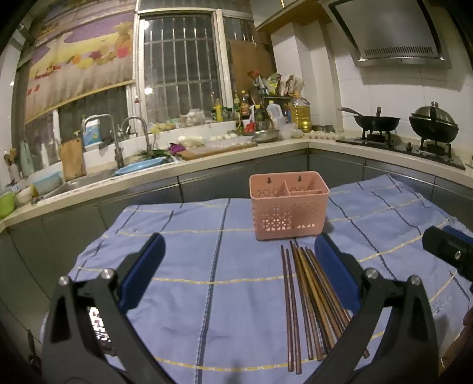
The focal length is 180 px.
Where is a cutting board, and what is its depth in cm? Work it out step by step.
Position in the image: (199, 152)
Endpoints: (180, 156), (254, 142)
Apparent span = √((254 − 180)² + (156 − 142)²) = 75 px
Real span ≈ 39.0 cm
Distance = focal length × real span / apparent span = 180 × 39.0 / 75 = 93.6 cm
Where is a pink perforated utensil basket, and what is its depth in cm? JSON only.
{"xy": [289, 201], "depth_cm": 34.5}
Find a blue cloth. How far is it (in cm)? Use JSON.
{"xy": [209, 315], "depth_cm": 22.0}
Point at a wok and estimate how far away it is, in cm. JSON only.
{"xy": [370, 123], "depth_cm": 74.2}
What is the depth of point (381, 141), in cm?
76.4
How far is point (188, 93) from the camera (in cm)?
134.7
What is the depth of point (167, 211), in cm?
53.2
